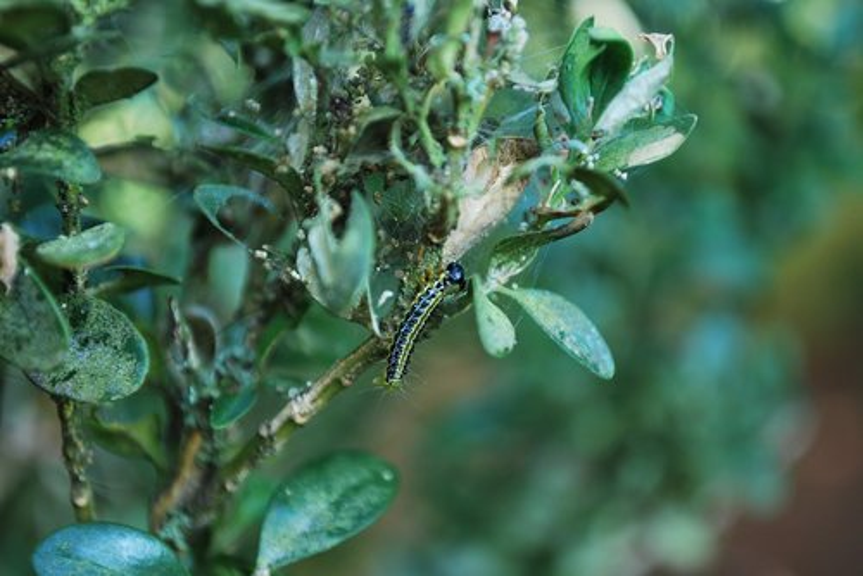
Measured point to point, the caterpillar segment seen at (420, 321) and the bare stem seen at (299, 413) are 3.0 centimetres apart.
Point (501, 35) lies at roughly 25.3 centimetres from the camera.
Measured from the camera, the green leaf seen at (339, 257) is 24.5 centimetres away.
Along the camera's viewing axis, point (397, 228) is 27.7 centimetres out.
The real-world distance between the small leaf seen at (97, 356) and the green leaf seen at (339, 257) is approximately 4.8 centimetres.
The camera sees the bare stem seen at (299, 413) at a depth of 28.3 centimetres.
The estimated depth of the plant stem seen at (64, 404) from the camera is 27.6 centimetres.
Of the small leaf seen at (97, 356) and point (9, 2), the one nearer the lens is point (9, 2).
